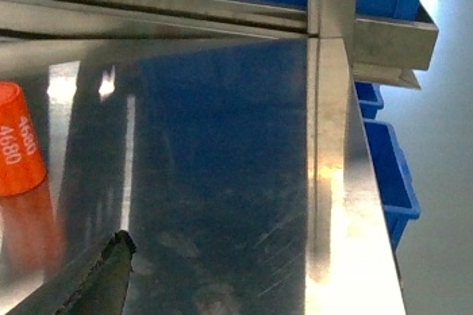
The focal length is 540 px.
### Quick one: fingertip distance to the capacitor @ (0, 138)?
About 15.6 inches

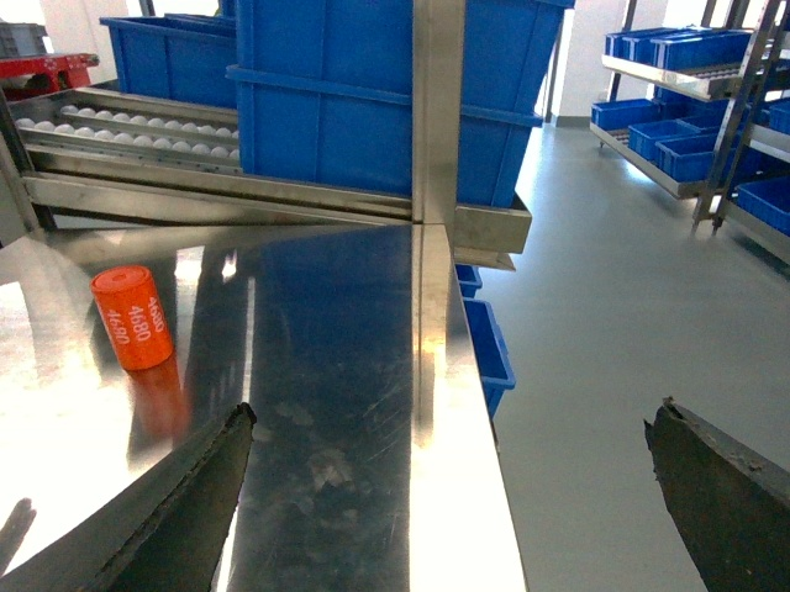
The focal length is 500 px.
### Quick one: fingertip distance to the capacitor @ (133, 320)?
About 15.7 inches

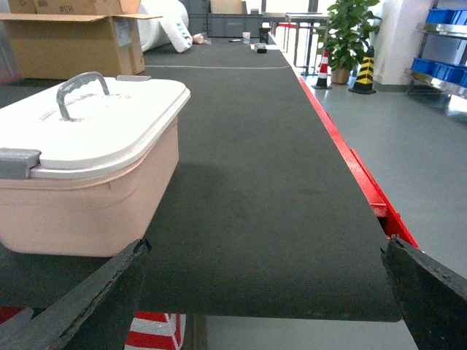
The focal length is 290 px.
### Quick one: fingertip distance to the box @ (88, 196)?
About 10.4 inches

